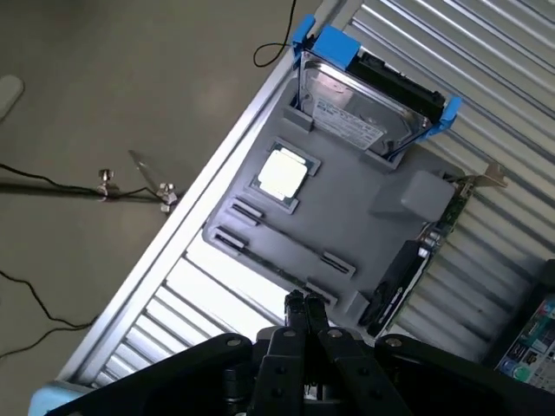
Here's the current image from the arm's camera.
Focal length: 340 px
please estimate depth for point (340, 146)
0.37 m

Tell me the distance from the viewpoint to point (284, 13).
1.26 m

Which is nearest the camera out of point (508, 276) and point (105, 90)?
point (508, 276)

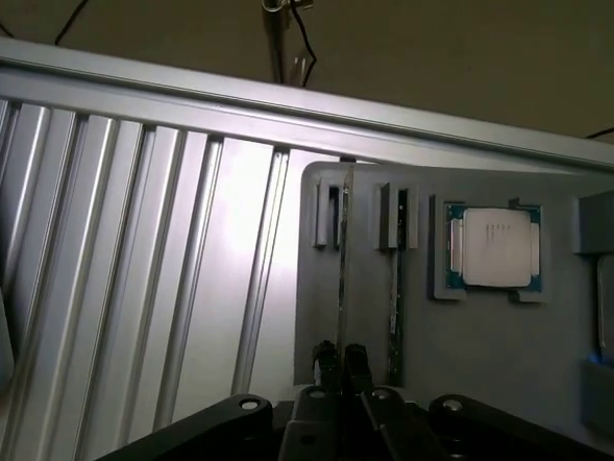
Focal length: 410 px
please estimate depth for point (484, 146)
0.26 m

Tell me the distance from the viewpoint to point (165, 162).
0.25 m

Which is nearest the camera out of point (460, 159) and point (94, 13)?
point (460, 159)

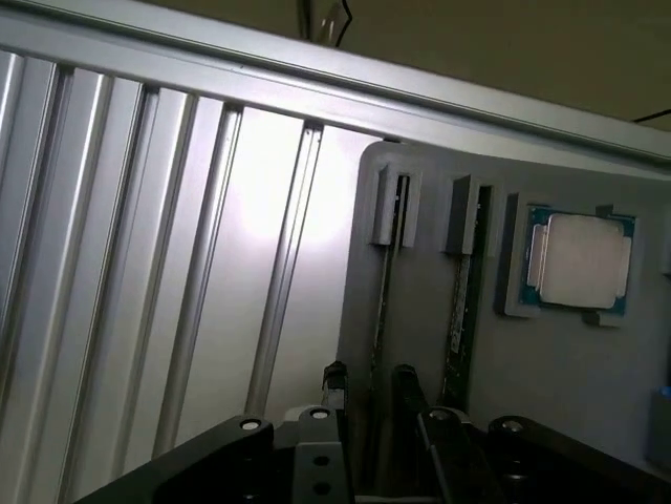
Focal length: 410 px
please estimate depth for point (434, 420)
0.10 m

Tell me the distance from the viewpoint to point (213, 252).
0.20 m

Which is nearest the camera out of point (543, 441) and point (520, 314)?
point (543, 441)

